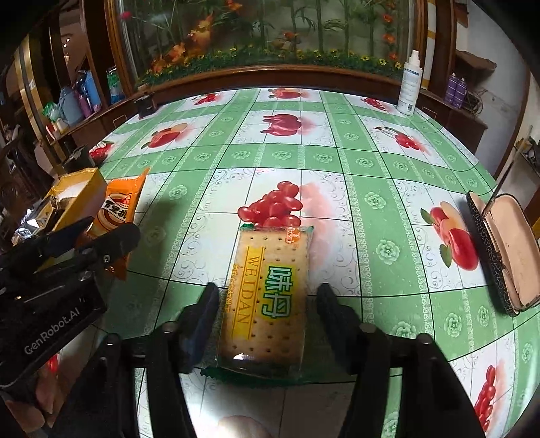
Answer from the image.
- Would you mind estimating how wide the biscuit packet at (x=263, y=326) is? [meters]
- 0.044 m
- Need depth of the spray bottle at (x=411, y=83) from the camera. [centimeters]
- 28.7 cm
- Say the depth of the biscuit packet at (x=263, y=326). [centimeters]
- 9.9 cm
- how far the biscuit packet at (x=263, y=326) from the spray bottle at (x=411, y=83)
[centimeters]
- 54.3 cm
